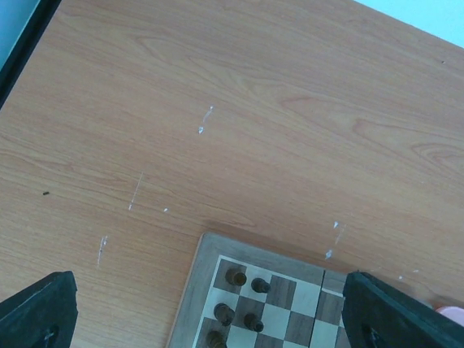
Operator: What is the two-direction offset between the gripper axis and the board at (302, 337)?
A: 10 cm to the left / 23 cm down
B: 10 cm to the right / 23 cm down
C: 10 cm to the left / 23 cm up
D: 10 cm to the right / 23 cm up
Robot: B
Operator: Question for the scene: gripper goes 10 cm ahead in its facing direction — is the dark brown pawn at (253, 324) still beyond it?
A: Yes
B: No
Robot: A
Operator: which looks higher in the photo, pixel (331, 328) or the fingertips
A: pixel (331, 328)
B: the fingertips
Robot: B
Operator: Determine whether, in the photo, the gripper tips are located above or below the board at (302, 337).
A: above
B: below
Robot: A
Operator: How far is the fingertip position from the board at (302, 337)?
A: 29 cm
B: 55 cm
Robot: A
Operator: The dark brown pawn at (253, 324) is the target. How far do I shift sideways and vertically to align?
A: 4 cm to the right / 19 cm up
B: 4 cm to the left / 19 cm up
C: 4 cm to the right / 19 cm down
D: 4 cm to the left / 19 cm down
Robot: C
